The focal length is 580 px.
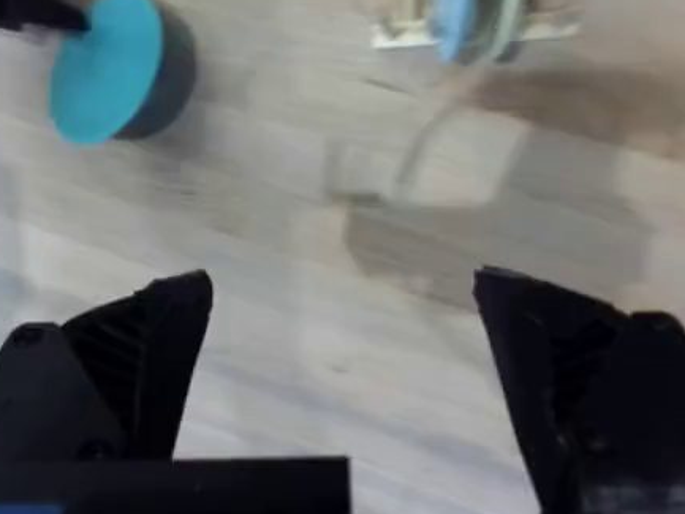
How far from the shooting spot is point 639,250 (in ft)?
1.23

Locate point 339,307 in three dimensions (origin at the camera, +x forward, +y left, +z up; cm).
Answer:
(42.7, 0.2, -3.7)

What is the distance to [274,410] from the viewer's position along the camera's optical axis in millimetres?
456

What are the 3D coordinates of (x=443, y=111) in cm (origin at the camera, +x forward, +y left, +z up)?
(38.5, -6.8, 9.8)

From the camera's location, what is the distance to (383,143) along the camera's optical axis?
0.40m

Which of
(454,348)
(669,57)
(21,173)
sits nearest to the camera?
(669,57)

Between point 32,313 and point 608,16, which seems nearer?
point 608,16

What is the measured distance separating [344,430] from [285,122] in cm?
23.6

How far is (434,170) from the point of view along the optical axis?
1.292 feet

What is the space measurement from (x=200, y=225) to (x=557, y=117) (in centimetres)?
26.4

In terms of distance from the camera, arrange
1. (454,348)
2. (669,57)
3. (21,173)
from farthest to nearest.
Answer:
(21,173) > (454,348) > (669,57)

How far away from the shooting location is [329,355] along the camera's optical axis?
436 millimetres

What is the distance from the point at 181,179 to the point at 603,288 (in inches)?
12.16

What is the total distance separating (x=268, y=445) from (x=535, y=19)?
0.36 meters

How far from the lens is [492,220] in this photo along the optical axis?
1.285 feet

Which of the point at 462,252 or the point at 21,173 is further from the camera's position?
the point at 21,173

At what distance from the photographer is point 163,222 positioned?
0.44m

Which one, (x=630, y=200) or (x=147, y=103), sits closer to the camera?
(x=630, y=200)

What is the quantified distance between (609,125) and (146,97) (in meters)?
0.31

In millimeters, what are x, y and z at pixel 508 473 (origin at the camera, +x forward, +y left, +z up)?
(423, -120, -157)

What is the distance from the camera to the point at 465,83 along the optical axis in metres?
0.38

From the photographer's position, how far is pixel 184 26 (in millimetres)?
412

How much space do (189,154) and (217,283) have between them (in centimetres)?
10.1
